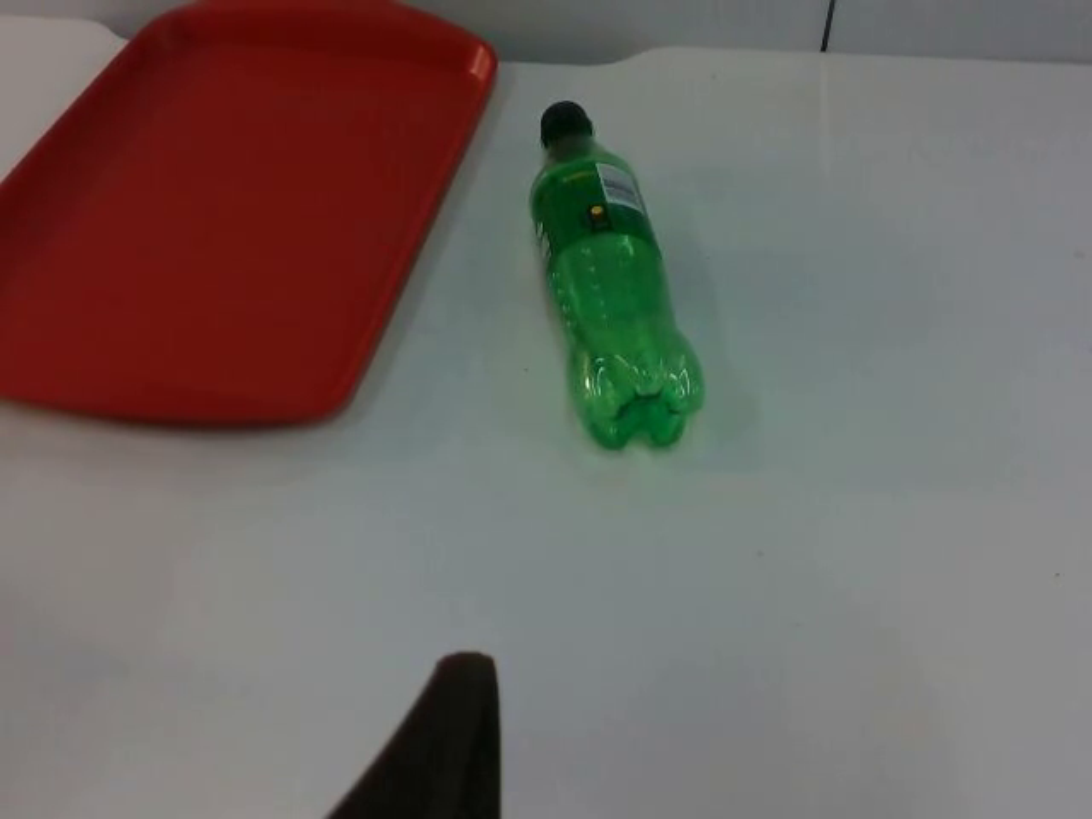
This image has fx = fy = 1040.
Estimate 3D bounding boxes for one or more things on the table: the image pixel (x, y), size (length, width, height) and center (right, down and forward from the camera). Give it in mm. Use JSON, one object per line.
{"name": "green plastic bottle", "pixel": [632, 372], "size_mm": [230, 57, 59], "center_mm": [23, -80, 542]}

